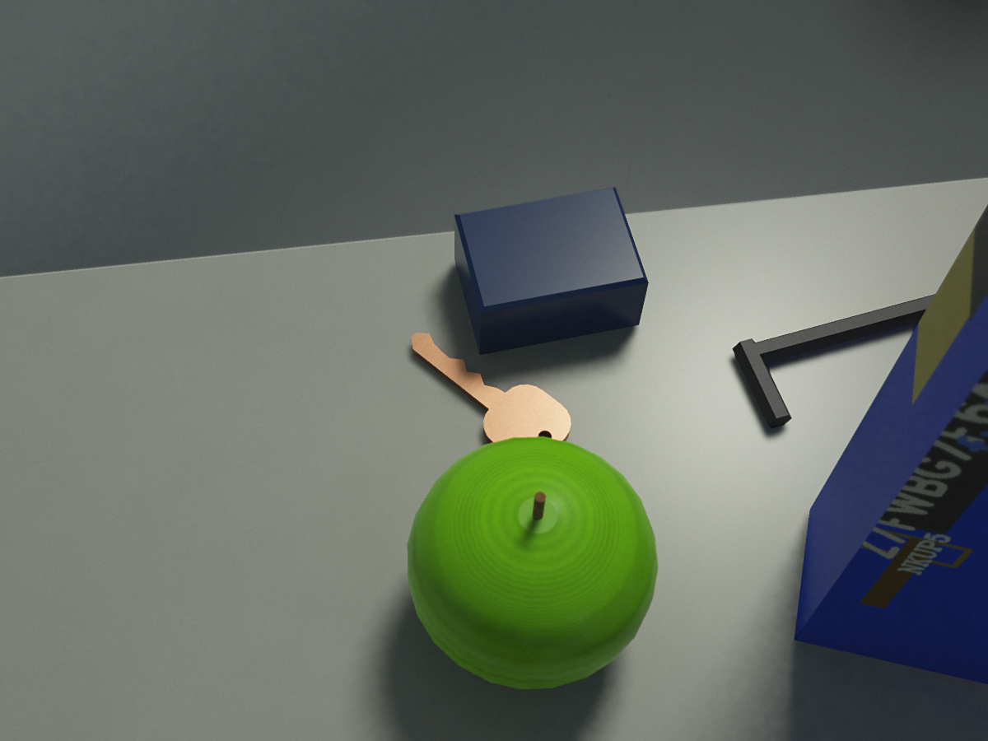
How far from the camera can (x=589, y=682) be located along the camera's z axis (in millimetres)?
331

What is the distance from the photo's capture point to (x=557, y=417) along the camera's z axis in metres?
0.364

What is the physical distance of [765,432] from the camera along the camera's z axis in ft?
1.206

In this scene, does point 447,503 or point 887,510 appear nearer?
point 887,510

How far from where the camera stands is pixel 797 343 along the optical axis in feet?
1.230

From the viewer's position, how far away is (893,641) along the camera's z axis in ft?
1.057

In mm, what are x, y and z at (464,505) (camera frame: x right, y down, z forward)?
(-7, 31, 298)

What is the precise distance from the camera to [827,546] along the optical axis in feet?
1.043

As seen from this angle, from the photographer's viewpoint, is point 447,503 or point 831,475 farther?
point 831,475

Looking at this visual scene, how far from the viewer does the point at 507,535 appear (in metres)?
0.291

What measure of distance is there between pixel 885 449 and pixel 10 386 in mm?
241

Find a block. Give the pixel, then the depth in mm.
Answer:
(548,270), 363 mm

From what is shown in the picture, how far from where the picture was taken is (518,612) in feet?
0.945

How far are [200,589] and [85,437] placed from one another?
0.189ft

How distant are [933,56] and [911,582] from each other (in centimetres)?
120.1

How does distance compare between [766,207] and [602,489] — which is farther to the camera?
[766,207]

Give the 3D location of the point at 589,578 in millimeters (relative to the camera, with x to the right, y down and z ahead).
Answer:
(21, 47, 290)

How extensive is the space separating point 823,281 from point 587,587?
15.2 centimetres
